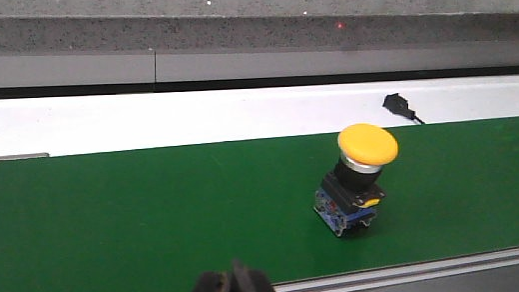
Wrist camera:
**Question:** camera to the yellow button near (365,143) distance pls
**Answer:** 30.7 centimeters

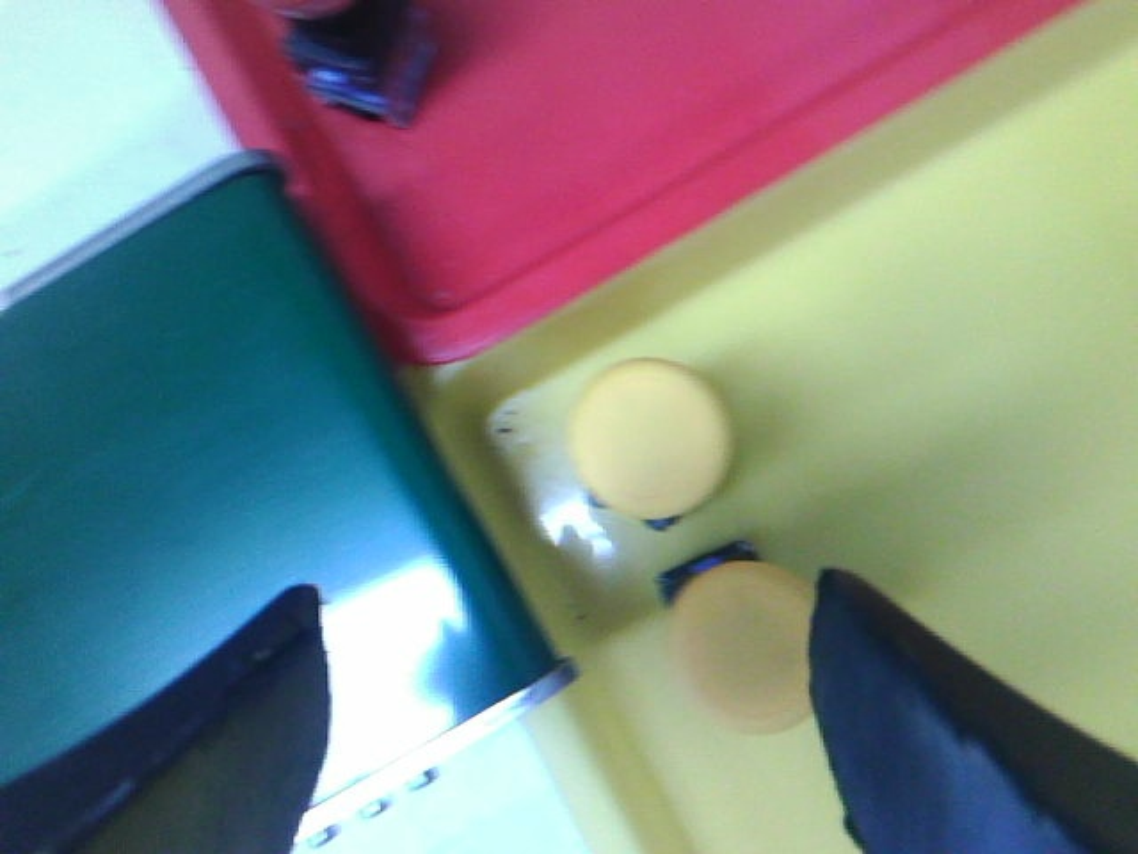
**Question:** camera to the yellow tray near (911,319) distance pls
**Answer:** 28.0 centimeters

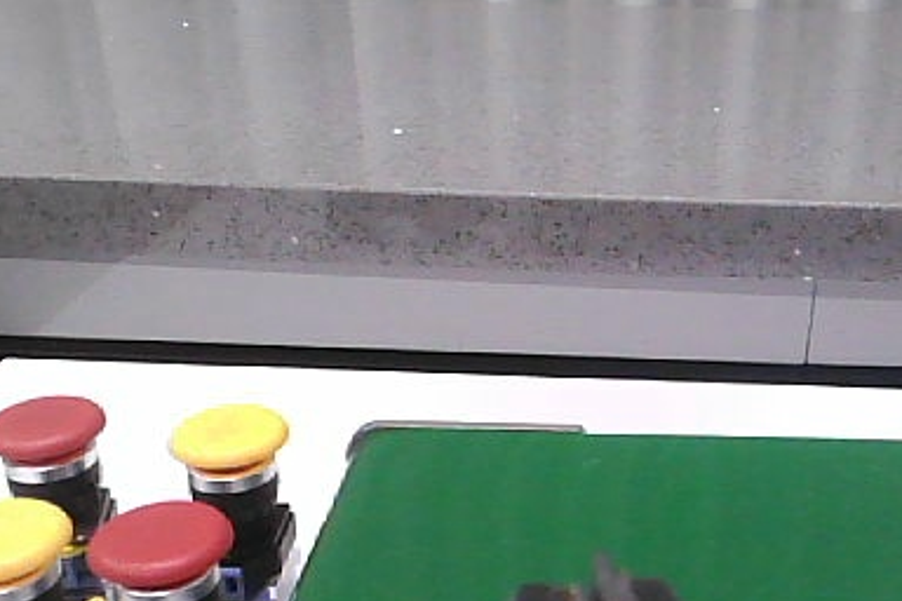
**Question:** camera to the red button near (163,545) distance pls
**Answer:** 32.0 centimeters

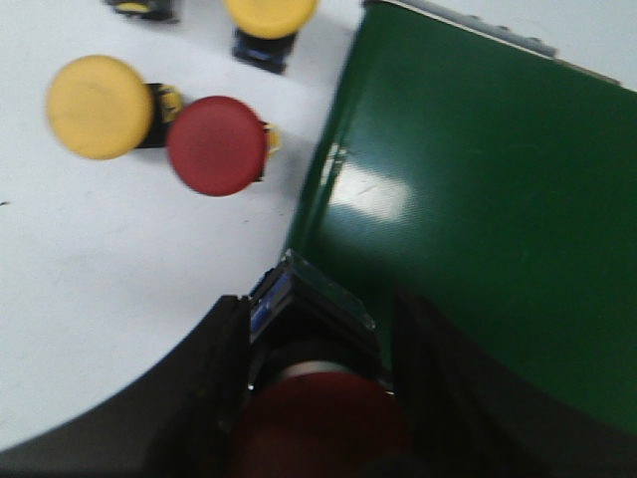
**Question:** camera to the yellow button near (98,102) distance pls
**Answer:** 18.1 centimeters

